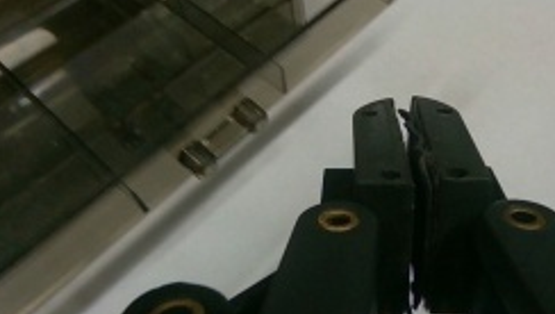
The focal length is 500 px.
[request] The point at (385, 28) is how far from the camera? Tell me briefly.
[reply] In this image, the depth of the point at (385, 28) is roughly 31.5cm.
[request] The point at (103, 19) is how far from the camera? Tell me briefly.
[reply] In this image, the depth of the point at (103, 19) is roughly 22.1cm.
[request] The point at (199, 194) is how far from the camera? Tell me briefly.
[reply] In this image, the depth of the point at (199, 194) is roughly 27.1cm.
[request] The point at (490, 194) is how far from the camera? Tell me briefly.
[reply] In this image, the depth of the point at (490, 194) is roughly 7.6cm.
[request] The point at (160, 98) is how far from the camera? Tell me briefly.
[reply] In this image, the depth of the point at (160, 98) is roughly 26.1cm.
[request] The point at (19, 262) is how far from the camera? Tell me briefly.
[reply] In this image, the depth of the point at (19, 262) is roughly 15.8cm.
